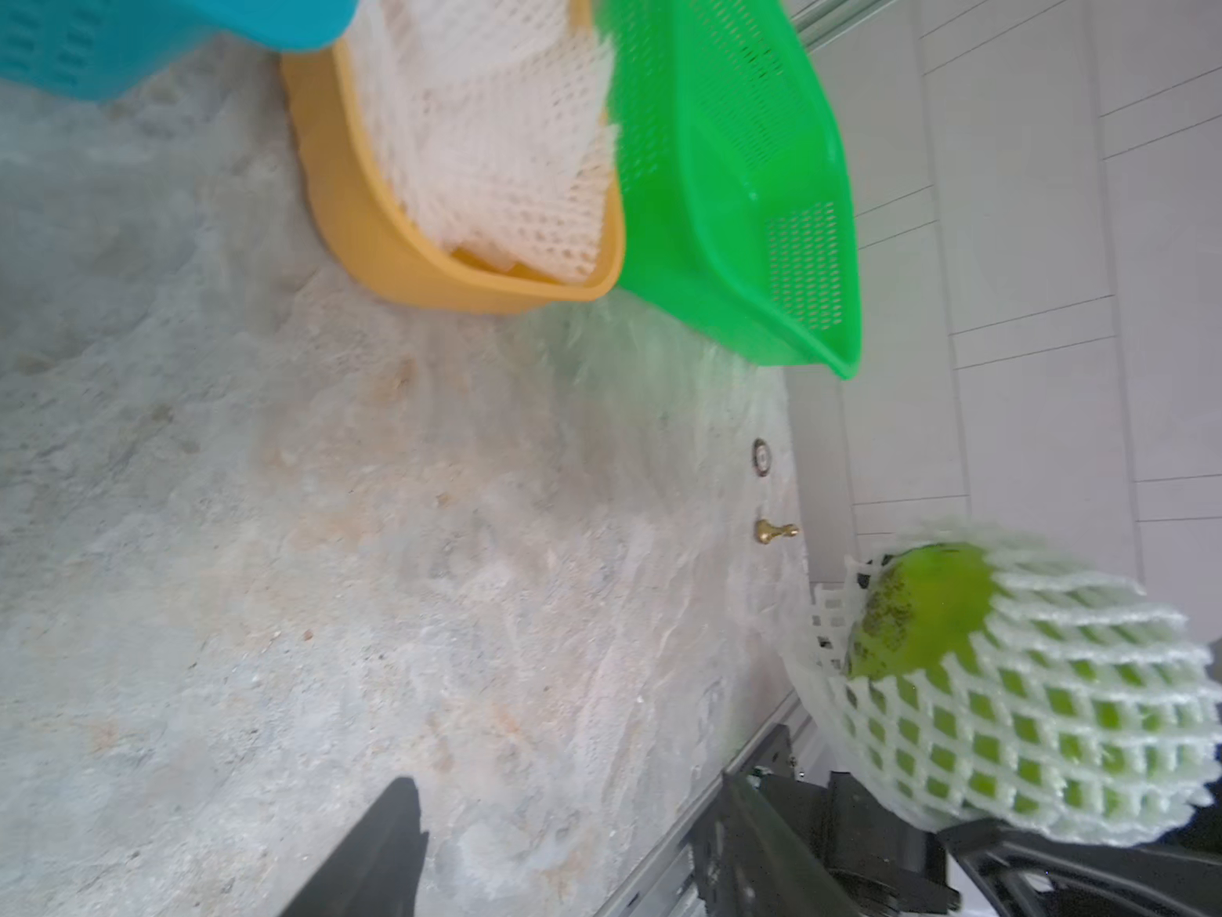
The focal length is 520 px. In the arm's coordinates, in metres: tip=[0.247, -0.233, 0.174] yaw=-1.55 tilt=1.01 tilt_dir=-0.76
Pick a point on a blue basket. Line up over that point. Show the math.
Blue basket: pixel (75, 47)
Going straight down, the gripper lands at: (257, 689)
Gap right in the picture ≈ -0.075 m
Gap up in the picture ≈ 0.177 m
Picture right, in the arm's axes = (cos(yaw), sin(yaw)) = (cos(-1.55), sin(-1.55)) = (0.021, -1.000)
Picture up, in the arm's axes = (-sin(yaw), cos(yaw)) = (1.000, 0.021)
Move = gap right × picture right + gap up × picture up = -0.075 × (0.021, -1.000) + 0.177 × (1.000, 0.021) = (0.175, 0.079) m
Goal = tip + move = (0.247, -0.233) + (0.175, 0.079) = (0.422, -0.154) m
Length of the move = √(0.175² + 0.079²) = 0.192 m
Already lined up (within 0.02 m)? 0.192 ≥ 0.02, so no
